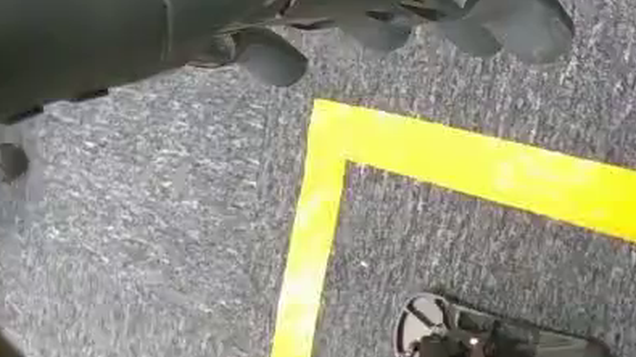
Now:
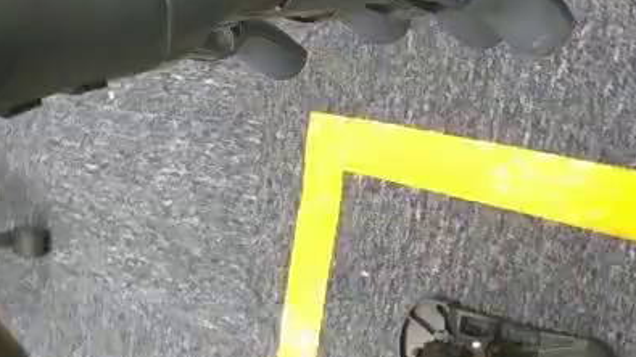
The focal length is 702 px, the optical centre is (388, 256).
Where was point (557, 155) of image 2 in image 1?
[563, 153]
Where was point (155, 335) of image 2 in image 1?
[150, 316]
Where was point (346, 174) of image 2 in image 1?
[349, 163]
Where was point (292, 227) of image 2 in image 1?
[291, 214]
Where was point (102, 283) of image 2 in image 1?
[97, 263]
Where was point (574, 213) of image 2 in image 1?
[577, 212]
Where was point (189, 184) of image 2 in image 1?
[189, 166]
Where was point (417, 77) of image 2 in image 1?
[424, 68]
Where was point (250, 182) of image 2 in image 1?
[251, 167]
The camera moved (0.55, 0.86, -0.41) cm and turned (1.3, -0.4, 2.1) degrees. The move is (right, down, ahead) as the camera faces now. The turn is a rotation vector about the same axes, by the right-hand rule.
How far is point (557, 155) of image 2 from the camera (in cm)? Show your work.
Match in image 1: (563, 153)
Lens distortion: small
With the camera's turn undone = (563, 153) rotated by (-1.3, 0.4, -2.1) degrees = (564, 163)
Shift in y = 163 - 155 = 8 px, too small to triangulate
Depth ~ 63.8 cm
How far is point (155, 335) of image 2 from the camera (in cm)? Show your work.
Match in image 1: (150, 316)
Lens distortion: small
With the camera's turn undone = (150, 316) rotated by (-1.3, 0.4, -2.1) degrees = (158, 341)
Shift in y = 341 - 335 = 6 px, too small to triangulate
Depth ~ 101.7 cm
